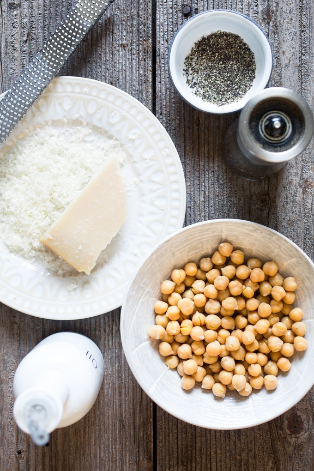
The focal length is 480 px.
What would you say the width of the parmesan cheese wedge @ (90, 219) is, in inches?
~1.8 in
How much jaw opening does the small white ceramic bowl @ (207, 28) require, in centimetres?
~8.5 cm
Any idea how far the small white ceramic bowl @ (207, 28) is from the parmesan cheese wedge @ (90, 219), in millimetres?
~186 mm
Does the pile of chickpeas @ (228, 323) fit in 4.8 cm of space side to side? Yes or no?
no
